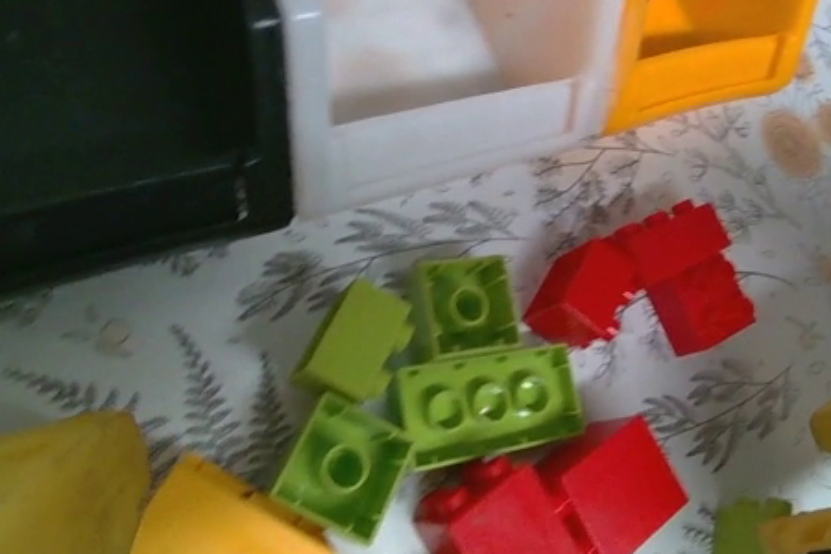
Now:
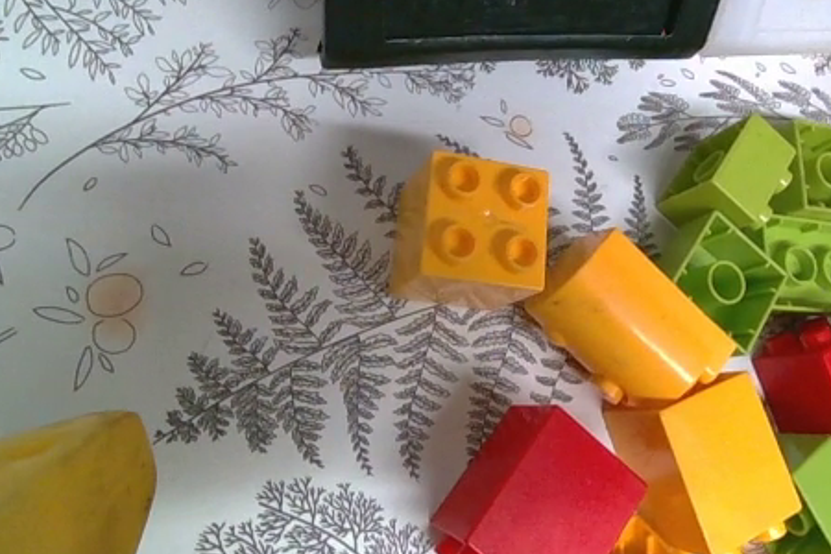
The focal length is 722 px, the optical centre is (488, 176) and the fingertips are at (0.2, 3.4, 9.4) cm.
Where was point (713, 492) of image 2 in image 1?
out of view
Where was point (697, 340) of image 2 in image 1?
out of view
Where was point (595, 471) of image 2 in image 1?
out of view
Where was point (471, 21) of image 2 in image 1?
out of view
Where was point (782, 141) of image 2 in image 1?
[393, 300]
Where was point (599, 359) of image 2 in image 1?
out of view
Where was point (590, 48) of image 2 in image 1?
[157, 251]
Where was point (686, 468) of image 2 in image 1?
out of view
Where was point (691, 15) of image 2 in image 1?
[262, 194]
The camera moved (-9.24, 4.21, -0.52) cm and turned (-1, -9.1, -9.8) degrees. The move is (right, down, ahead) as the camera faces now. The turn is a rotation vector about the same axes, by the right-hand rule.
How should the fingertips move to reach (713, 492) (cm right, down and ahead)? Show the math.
Match in image 1: out of view, so can't triangulate
Depth ≈ 18.3 cm
Right of the camera = (x - centre x) · depth / focal length = (713 - 488) · 18.3 / 722 = 5.7 cm
Down from the camera = (y - centre y) · depth / focal length = (492 - 176) · 18.3 / 722 = 8.0 cm
From the fingertips = (right, down, depth) - fingertips = (5.7, 8.0, 18.3) - (0.2, 3.4, 9.4) = (5.5, 4.6, 8.9) cm
Between the fingers? no
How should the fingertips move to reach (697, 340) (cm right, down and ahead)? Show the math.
Match in image 1: out of view, so can't triangulate
Depth ≈ 19.1 cm
Right of the camera = (x - centre x) · depth / focal length = (697 - 488) · 19.1 / 722 = 5.5 cm
Down from the camera = (y - centre y) · depth / focal length = (340 - 176) · 19.1 / 722 = 4.3 cm
From the fingertips = (right, down, depth) - fingertips = (5.5, 4.3, 19.1) - (0.2, 3.4, 9.4) = (5.3, 0.9, 9.7) cm
Between the fingers? no
